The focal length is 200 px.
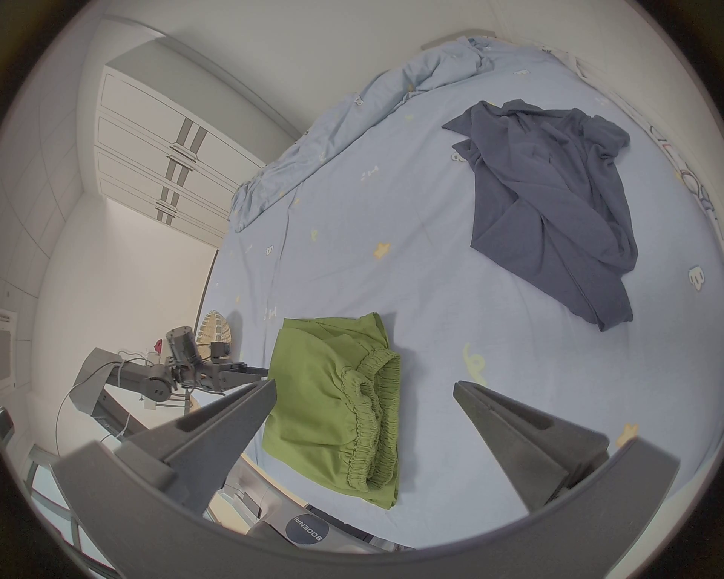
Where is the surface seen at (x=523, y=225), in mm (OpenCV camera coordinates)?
(205, -80, 194)

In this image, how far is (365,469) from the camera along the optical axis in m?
0.180

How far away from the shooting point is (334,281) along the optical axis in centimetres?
37.6

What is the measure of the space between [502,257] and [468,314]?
84mm

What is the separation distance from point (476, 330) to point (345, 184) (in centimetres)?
45.5

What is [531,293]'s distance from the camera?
18.0cm

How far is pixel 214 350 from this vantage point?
0.327 metres

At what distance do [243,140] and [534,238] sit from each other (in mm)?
1562

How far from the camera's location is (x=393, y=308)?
284 millimetres

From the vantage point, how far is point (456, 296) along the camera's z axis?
236mm

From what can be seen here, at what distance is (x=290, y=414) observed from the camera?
248 mm

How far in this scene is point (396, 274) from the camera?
0.299m

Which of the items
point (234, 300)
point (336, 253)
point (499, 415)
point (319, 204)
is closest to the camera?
point (499, 415)

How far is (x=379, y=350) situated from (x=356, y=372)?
0.049 metres

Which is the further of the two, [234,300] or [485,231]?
[234,300]

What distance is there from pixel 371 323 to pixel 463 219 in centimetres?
20.5

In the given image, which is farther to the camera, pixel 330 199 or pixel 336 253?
pixel 330 199

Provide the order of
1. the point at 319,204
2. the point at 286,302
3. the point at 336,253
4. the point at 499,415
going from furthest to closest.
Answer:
the point at 319,204 > the point at 286,302 > the point at 336,253 > the point at 499,415

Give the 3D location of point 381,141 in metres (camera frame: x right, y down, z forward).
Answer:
(0.056, -0.406, 0.454)

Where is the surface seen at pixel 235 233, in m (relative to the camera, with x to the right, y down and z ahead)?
(-0.760, -0.340, 1.028)

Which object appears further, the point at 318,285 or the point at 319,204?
the point at 319,204

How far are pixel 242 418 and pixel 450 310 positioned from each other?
0.781ft

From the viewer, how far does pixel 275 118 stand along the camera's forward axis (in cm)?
116.9
